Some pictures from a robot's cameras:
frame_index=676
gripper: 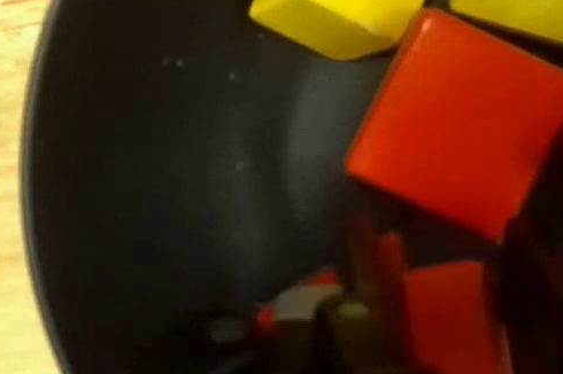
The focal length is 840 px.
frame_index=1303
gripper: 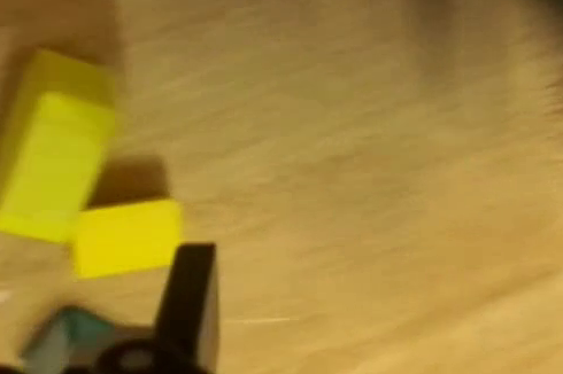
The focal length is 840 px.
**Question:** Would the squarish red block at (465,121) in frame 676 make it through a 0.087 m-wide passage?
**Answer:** yep

